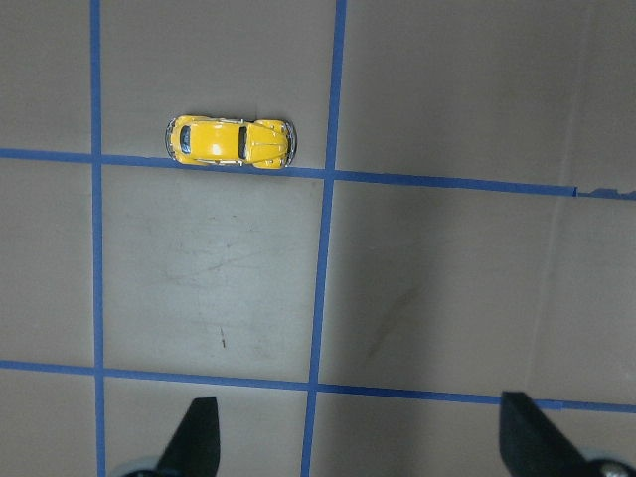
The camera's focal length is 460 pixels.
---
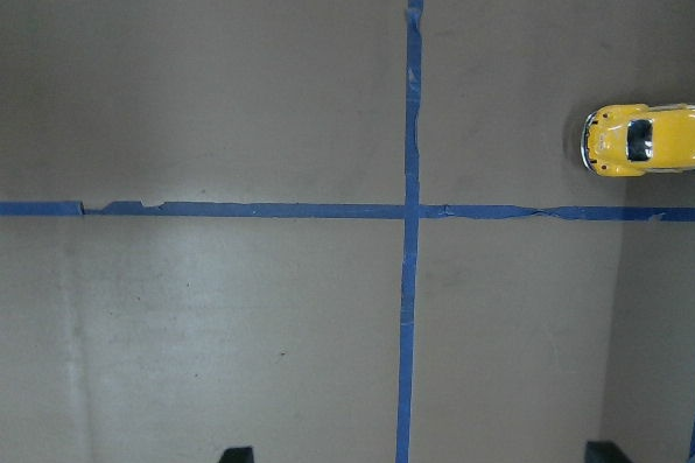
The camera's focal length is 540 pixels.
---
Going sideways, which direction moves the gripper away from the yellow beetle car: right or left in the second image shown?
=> left
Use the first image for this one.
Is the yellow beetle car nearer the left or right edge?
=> left
